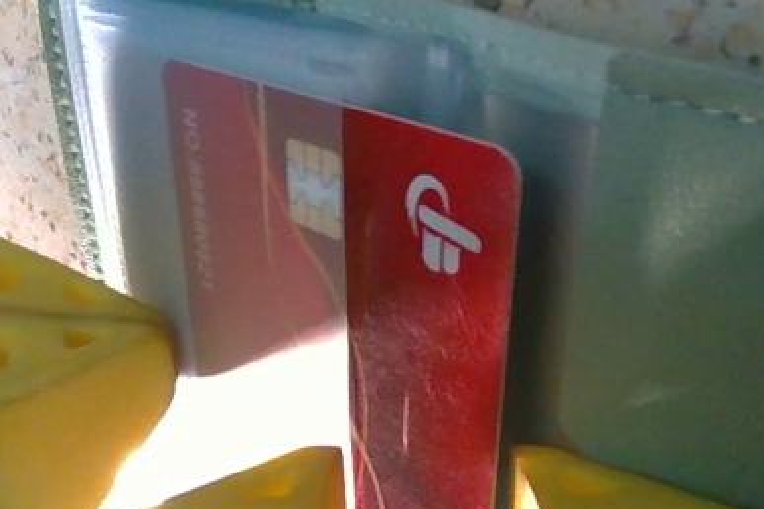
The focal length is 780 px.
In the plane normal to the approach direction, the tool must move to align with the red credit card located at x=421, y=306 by 0 in to the left and 1 in up.
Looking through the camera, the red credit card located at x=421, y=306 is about 3 in away.
